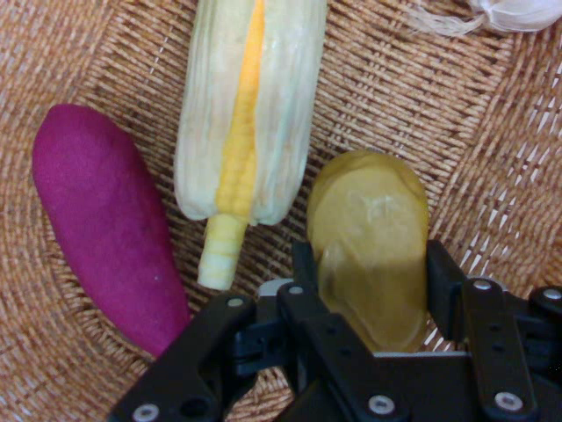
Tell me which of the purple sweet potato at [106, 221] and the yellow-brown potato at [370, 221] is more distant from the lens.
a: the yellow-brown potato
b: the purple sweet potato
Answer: b
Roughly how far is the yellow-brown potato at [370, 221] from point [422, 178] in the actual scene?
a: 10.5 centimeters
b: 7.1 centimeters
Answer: b
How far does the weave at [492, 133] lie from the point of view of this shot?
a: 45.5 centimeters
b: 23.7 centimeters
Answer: b
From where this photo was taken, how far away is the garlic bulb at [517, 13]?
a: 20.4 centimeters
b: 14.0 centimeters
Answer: a
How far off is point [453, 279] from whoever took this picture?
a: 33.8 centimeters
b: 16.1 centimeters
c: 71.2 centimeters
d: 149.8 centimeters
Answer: b
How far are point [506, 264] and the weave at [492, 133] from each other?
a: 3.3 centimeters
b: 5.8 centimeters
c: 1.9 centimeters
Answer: b
